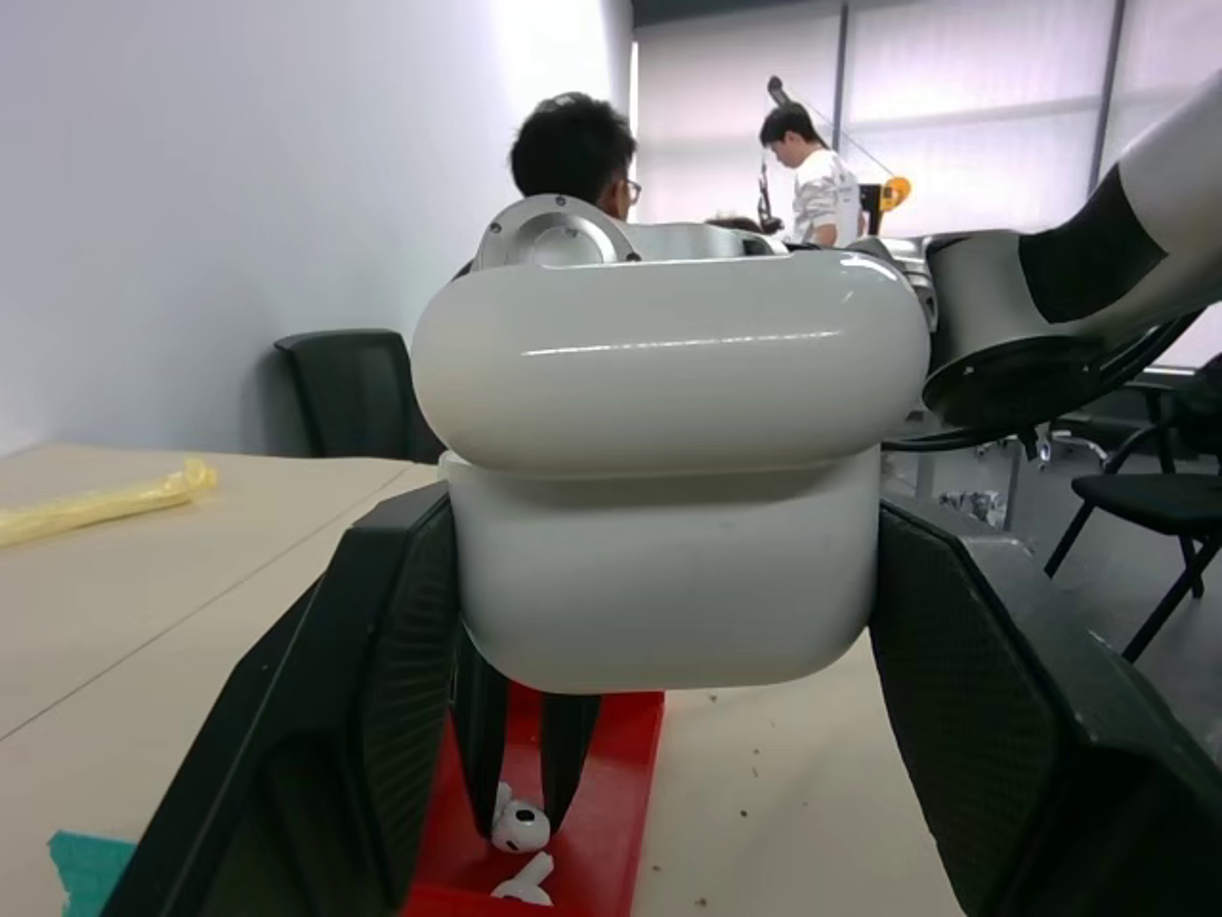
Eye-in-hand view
<question>Give your best guess for how wide the earbud near (520,822) is. Reply in plain English.</question>
<answer>I'd say 17 mm.</answer>
<question>Depth of the red tray near (596,849) from the viewer? Reply in plain English.</question>
<answer>It's roughly 243 mm from the lens.</answer>
<question>Say the depth of the earbud near (520,822). Reply in plain English.</question>
<answer>It's about 235 mm away.</answer>
